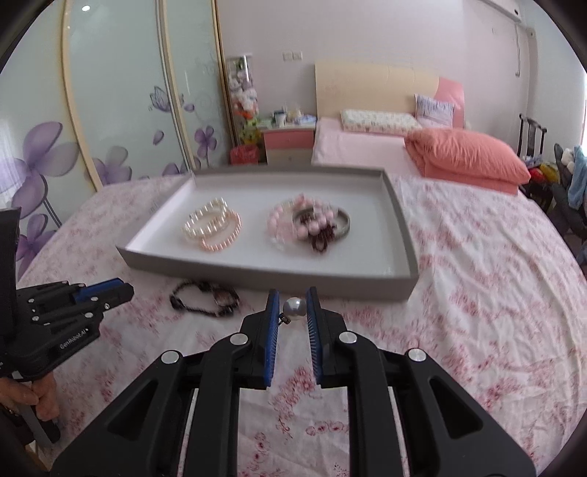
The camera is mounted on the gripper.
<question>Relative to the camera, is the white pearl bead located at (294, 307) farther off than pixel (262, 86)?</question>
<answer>No.</answer>
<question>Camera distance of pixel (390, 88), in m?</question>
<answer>1.570 m.</answer>
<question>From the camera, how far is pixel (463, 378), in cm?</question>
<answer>11.4 cm.</answer>
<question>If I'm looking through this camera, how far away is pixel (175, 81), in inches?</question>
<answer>43.3 in.</answer>
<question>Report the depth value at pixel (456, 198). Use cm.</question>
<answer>30.2 cm.</answer>
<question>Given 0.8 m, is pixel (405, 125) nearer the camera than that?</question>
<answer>No.</answer>
